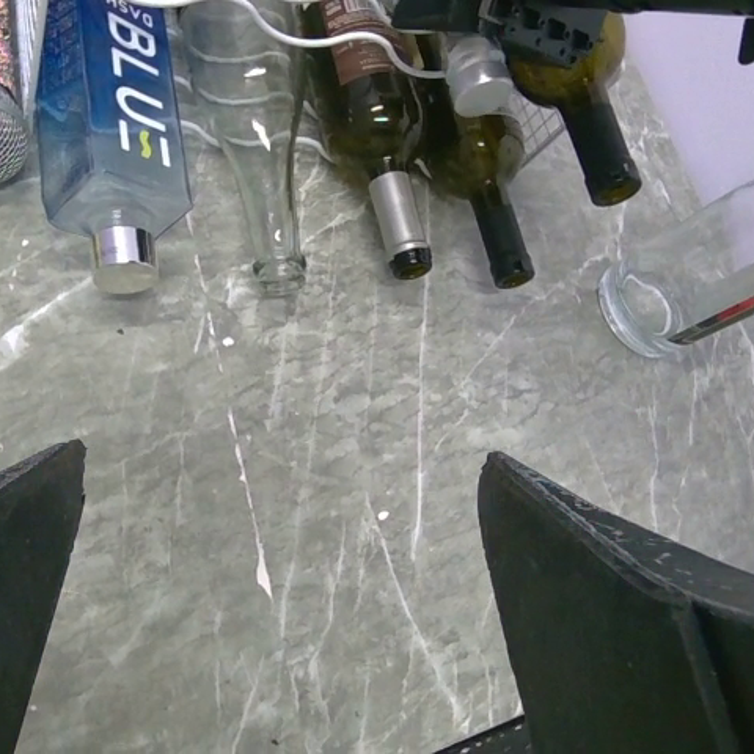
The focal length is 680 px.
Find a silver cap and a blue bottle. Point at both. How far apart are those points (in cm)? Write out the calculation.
Silver cap: pixel (126, 274), depth ≈ 34.9 cm
Blue bottle: pixel (107, 117), depth ≈ 34.1 cm
Offset in the image plane ≈ 7.9 cm
Depth offset = 34.9 - 34.1 = 0.8 cm
Distance = √(offset in the image plane² + depth offset²) = √(7.9² + 0.8²) = 7.9 cm
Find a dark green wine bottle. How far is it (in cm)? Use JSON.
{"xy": [366, 102], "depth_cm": 45.4}
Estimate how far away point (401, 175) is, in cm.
45.9
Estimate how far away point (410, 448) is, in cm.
44.6
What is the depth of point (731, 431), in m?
0.61
